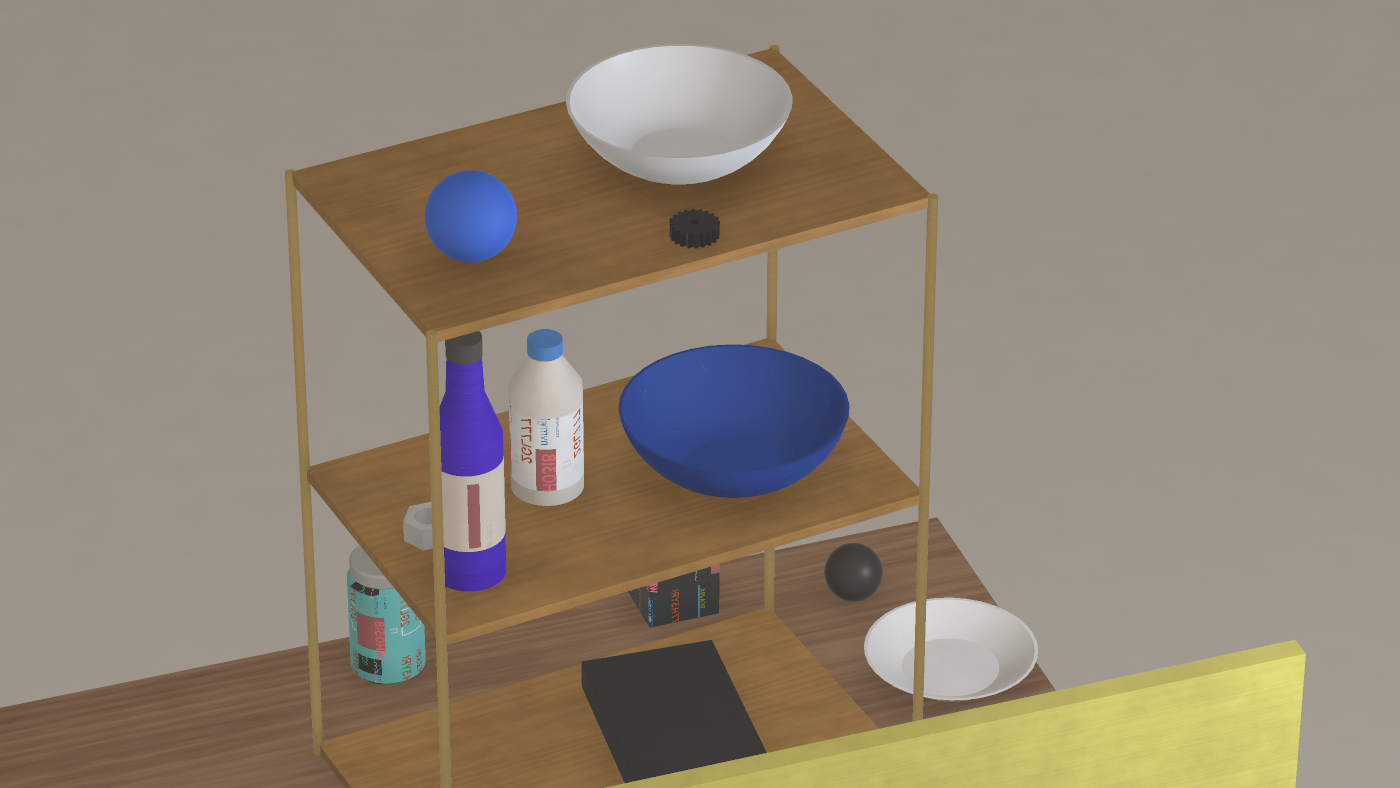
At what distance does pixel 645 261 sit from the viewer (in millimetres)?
4250

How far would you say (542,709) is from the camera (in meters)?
4.732

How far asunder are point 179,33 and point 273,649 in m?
1.513

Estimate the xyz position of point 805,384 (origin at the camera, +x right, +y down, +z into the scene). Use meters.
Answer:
(0.091, -0.008, 4.558)

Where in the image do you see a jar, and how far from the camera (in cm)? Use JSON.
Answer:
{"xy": [381, 626], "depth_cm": 473.6}

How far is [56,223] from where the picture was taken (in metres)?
7.161

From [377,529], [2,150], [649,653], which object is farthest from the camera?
[2,150]

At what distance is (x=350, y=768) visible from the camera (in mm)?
4660

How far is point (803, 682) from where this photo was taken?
4.766 meters

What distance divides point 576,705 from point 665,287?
232.8cm

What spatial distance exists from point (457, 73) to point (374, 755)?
2929 millimetres

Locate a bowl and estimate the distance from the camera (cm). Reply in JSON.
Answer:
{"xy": [679, 111], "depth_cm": 442.8}

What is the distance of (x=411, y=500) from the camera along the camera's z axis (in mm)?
4487

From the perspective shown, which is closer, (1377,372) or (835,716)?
(835,716)

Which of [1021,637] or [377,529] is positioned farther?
[1021,637]

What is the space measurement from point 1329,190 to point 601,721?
2767mm

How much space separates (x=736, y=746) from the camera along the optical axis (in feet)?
15.214

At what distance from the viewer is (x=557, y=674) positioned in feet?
15.669

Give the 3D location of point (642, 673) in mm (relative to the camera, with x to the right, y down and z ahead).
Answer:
(-51, 249, 4727)
